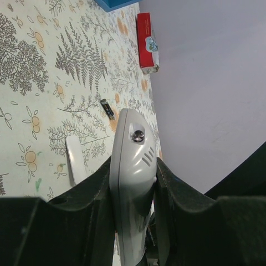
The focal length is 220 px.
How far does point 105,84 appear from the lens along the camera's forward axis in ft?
1.28

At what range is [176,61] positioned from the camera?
2.551 feet

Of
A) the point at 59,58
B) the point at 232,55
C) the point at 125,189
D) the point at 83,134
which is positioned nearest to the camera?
the point at 125,189

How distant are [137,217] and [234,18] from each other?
0.81 m

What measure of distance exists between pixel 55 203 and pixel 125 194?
0.111 feet

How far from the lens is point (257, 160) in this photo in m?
0.14

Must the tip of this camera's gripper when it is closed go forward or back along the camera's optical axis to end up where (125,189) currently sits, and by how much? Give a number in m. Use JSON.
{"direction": "back", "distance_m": 0.055}

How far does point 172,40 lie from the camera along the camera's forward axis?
0.78m

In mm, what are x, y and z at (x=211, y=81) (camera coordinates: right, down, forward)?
(268, -176, 741)

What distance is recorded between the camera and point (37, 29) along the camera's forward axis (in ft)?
0.79

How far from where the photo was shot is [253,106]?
0.70 meters

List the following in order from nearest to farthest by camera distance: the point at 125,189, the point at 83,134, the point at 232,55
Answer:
1. the point at 125,189
2. the point at 83,134
3. the point at 232,55

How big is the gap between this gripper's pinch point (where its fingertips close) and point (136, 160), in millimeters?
52

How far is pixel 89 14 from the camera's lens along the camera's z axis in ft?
1.22

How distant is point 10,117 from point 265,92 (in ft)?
2.42

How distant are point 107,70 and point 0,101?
25.2 cm

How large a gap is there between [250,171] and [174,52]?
714mm

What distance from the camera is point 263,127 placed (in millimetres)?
694

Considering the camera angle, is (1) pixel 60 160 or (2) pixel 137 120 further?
(1) pixel 60 160

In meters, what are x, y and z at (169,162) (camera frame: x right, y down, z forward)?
(0.135, 0.108, 0.802)

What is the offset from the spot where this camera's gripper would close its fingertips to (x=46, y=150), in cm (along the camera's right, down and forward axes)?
(-9.1, -0.2, 7.6)

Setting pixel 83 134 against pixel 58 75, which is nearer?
pixel 58 75

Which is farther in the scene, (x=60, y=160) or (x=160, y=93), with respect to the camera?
(x=160, y=93)

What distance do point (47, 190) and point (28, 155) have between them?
4.1 centimetres

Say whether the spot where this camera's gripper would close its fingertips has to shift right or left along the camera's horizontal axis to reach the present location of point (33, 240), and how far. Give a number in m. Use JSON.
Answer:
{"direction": "left", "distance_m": 0.018}

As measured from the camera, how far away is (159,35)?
2.603 feet

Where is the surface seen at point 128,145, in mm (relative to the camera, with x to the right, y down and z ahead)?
(-2, 5, 99)
